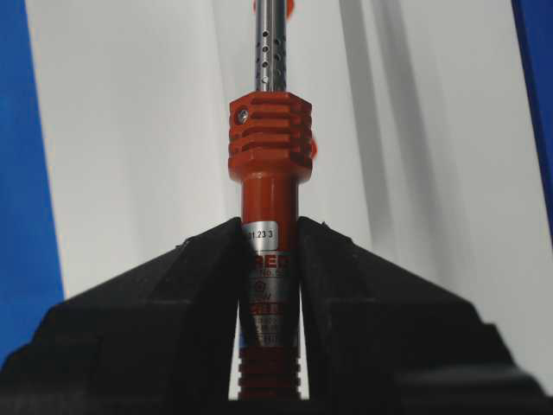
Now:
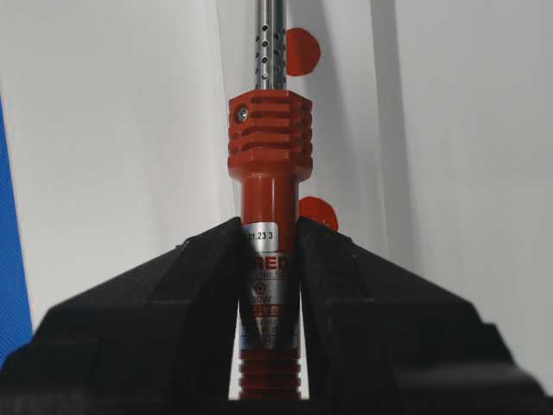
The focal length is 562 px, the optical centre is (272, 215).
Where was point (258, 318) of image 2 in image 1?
moved
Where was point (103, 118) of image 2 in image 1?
[118, 77]
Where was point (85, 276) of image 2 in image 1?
[104, 211]
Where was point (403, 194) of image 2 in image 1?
[375, 129]
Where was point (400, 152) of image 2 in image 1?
[369, 94]
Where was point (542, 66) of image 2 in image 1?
[485, 17]
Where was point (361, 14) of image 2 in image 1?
out of view
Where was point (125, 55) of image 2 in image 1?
[136, 26]
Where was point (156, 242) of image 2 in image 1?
[165, 179]
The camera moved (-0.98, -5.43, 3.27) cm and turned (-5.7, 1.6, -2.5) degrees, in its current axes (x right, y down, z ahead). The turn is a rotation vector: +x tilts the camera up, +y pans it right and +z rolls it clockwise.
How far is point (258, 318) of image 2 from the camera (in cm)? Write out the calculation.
Same point in image 1: it moved, so can't triangulate
Depth ≈ 14.7 cm
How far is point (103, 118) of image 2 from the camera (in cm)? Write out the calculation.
Same point in image 1: (118, 77)
Lens distortion: small
With the camera's turn undone = (118, 77) rotated by (5.7, -1.6, 2.5) degrees = (104, 7)
Disparity in y = 7 − 118 = -111 px
Pixels from centre = 7 − 215 = -208 px
Depth = (focal length × move down − pixels from centre × move ahead) ÷ disparity = (562 × (-5.43) − (-208) × 3.27) ÷ (-111) = (-3051.66 − (-680.16)) ÷ (-111) = -2371.5 ÷ (-111) = 21.4 cm
